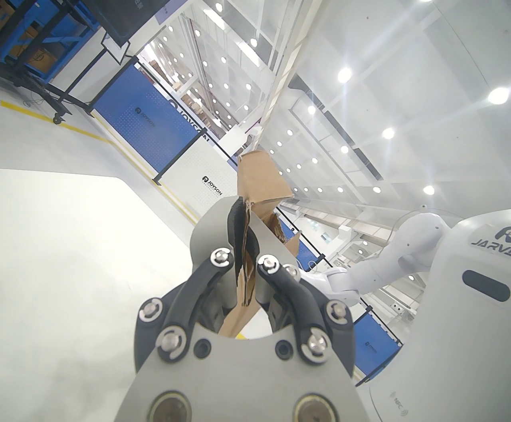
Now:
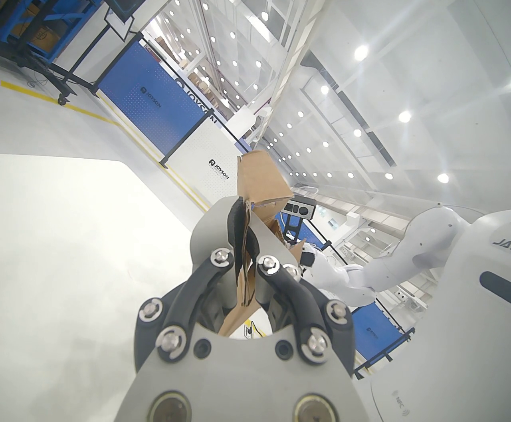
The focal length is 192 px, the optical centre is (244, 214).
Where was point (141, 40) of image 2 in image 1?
[136, 63]
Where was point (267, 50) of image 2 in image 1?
[256, 74]
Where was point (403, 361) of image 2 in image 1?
[399, 364]
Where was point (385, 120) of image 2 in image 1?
[370, 136]
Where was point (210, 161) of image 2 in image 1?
[204, 178]
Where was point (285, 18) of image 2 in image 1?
[272, 45]
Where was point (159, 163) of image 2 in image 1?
[153, 180]
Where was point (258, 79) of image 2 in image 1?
[248, 101]
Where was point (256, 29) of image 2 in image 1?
[245, 54]
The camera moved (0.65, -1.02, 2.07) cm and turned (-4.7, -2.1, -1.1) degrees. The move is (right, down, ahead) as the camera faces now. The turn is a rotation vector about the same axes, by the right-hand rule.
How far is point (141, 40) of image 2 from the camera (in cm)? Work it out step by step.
In image 1: (136, 63)
Lens distortion: too large to triangulate
Depth by eye ≈ 278.5 cm
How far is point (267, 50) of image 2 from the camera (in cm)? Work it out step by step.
In image 1: (256, 74)
Lens distortion: too large to triangulate
Depth by eye ≈ 439.9 cm
